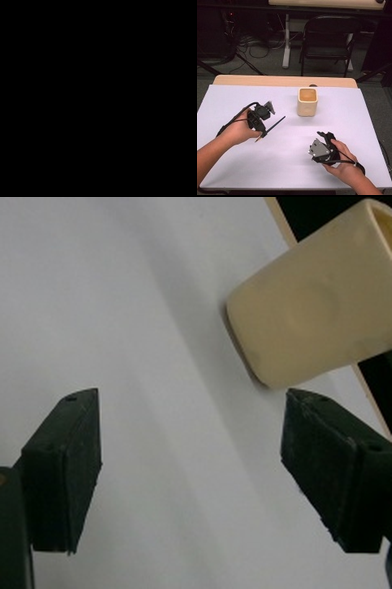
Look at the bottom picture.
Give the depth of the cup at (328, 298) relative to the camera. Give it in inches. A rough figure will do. approximately 9in
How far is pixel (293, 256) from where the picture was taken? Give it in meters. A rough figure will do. approximately 0.23m
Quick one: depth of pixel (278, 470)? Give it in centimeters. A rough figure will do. approximately 26cm
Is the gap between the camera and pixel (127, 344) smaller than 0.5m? yes
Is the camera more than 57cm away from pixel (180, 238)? no
